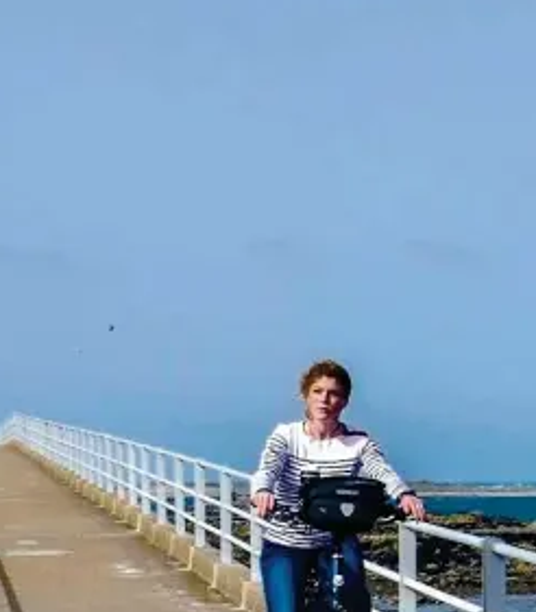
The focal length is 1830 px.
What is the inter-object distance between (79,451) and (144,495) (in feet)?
42.0

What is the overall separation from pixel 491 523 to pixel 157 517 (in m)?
37.5

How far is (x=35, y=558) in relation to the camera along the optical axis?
22.5 meters

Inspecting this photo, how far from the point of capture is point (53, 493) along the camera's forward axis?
37.6 meters

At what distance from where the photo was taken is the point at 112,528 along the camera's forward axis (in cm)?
2745

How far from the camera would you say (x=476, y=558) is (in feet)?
170

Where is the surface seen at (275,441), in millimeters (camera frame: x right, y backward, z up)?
(36, -8580, -637)

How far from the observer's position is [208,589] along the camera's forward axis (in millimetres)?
18698

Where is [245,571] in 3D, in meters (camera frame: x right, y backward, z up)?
(-0.22, -17.51, -2.57)

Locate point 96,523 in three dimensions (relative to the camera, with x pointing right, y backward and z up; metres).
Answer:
(-2.68, -28.46, -3.41)

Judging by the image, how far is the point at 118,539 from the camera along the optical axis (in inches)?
999

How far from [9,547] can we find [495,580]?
624 inches

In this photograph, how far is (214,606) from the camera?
1710 cm

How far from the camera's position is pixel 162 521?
24378 mm

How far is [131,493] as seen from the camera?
27.9 meters
